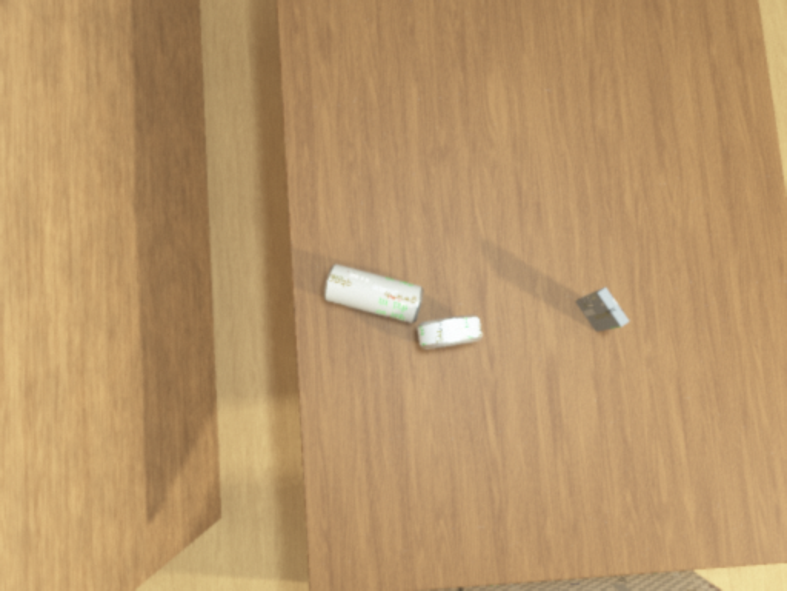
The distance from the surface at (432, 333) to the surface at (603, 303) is 22.2 cm.
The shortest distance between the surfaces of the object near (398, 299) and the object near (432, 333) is 0.7 cm.
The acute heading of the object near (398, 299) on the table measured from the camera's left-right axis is 15°.
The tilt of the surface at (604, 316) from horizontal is 89°.
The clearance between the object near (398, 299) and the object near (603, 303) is 21.7 cm.
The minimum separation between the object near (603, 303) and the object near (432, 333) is 14.6 cm.
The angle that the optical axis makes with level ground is 83°.
